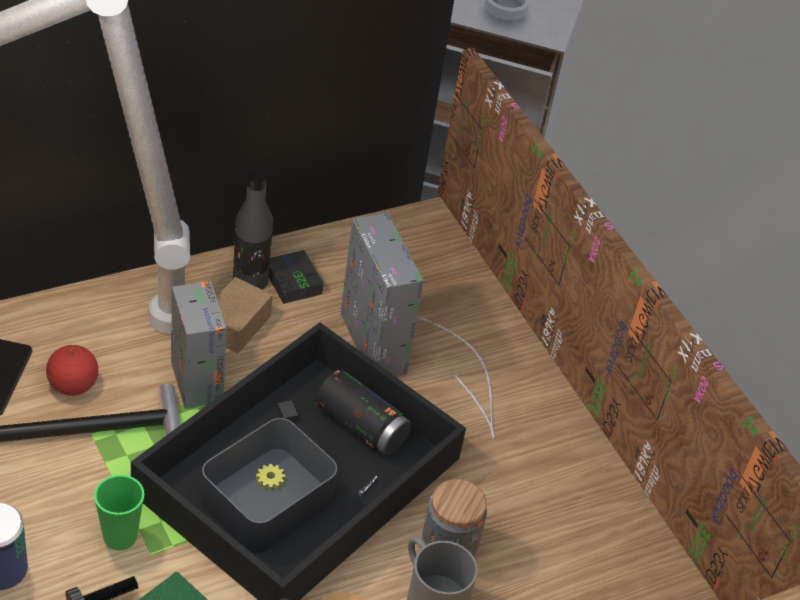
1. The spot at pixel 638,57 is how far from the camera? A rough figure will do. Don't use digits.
fifteen feet
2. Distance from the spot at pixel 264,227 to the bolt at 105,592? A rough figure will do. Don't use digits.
two feet
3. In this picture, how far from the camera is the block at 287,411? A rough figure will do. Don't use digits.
eight feet
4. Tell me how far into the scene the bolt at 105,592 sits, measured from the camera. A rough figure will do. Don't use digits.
seven feet
